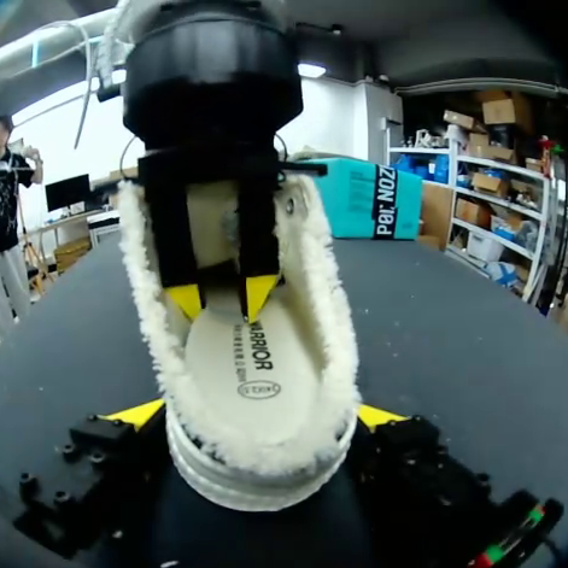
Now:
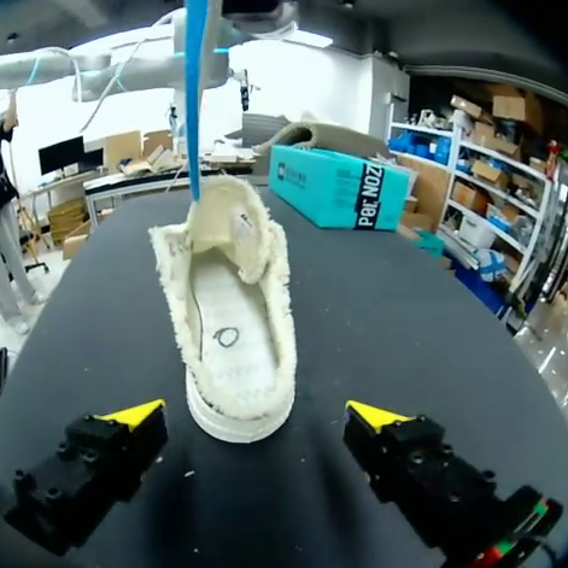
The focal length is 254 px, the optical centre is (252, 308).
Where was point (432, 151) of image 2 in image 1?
[431, 171]
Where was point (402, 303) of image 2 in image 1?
[446, 301]
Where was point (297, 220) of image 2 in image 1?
hidden
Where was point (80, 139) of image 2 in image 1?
[85, 177]
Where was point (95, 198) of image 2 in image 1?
[99, 232]
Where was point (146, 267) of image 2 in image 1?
hidden
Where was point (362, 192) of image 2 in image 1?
[377, 196]
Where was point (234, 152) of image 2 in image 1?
hidden
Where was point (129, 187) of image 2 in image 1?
hidden
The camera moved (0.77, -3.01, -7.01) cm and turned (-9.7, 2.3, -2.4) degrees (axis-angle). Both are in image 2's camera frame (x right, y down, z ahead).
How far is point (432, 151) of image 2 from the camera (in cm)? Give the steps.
In image 1: (431, 171)
Lens distortion: too large to triangulate
Depth ≈ 204.6 cm
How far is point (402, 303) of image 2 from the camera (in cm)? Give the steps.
In image 1: (446, 301)
Lens distortion: too large to triangulate
Depth ≈ 29.4 cm
